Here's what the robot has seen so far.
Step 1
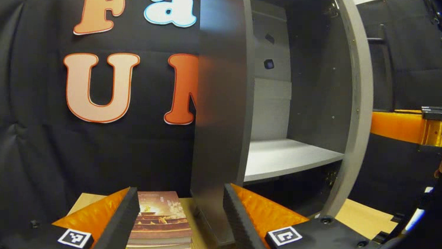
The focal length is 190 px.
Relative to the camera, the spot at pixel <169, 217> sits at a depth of 0.45 m.
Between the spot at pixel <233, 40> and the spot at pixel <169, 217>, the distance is 0.51 m.
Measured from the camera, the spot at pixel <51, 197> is 0.54 m away.
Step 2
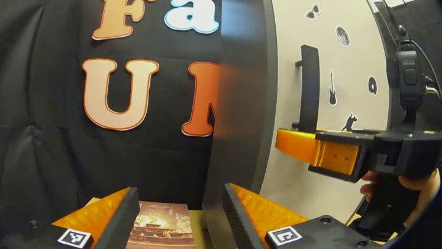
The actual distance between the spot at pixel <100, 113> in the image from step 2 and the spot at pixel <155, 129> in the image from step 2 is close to 0.24 m.
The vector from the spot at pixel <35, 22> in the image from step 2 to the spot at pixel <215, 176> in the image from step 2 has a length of 1.07 m.
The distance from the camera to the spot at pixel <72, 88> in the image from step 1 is 0.55 m.
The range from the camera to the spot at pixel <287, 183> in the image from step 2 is 0.28 m.
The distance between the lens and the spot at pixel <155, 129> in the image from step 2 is 0.67 m.
